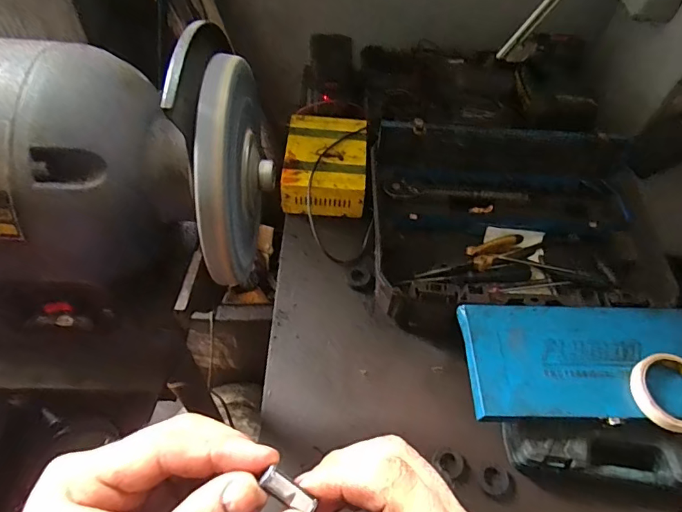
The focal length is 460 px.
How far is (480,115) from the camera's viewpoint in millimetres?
835

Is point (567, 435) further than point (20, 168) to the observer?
Yes

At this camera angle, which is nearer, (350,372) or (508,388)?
(508,388)

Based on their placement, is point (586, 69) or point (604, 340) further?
point (586, 69)

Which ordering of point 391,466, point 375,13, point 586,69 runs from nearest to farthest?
point 391,466
point 586,69
point 375,13

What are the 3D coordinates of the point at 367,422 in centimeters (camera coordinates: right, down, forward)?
(3.6, 22.3, 61.8)

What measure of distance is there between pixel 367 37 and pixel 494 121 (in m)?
0.46

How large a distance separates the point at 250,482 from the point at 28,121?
199 mm

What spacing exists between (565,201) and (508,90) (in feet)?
0.90

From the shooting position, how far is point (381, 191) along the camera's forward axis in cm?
77.0

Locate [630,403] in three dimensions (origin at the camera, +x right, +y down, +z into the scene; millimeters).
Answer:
(350, 178, 545)

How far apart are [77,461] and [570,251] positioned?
795 millimetres

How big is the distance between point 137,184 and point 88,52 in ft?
0.24

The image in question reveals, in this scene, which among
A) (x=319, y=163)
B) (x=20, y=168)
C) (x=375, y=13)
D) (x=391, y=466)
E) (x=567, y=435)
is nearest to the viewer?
(x=391, y=466)

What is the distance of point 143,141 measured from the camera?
266 mm

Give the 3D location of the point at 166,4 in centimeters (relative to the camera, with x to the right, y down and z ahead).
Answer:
(-35.8, -51.8, 96.9)

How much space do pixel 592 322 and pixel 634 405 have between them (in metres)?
0.12

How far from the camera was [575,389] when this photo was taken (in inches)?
22.13

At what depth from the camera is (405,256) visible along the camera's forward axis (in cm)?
78.0

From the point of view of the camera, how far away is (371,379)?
64.8 centimetres

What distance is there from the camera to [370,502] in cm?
17.9

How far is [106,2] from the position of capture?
3.016 feet

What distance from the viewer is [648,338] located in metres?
0.60
